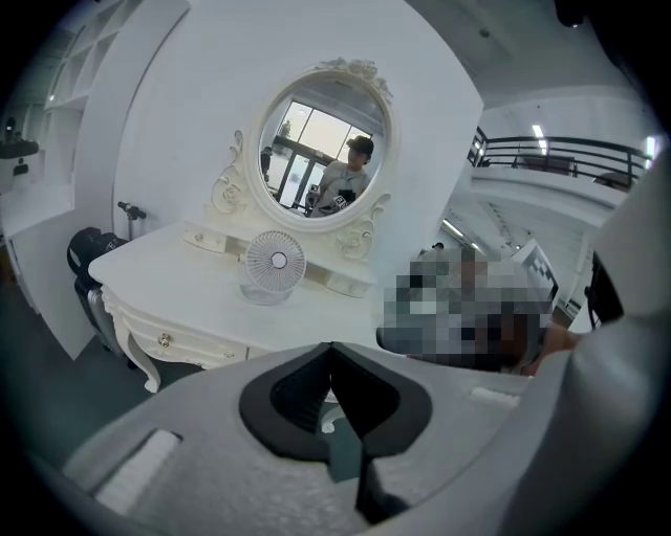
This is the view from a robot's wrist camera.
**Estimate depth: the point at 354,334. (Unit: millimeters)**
Approx. 431 millimeters

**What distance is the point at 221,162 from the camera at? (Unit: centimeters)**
Approx. 43.4 centimeters

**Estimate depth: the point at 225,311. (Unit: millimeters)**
Approx. 308 millimeters

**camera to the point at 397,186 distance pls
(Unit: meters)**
Approx. 0.570 meters

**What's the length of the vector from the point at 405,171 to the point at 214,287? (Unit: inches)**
Approx. 30.0 inches

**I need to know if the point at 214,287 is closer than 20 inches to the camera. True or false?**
True

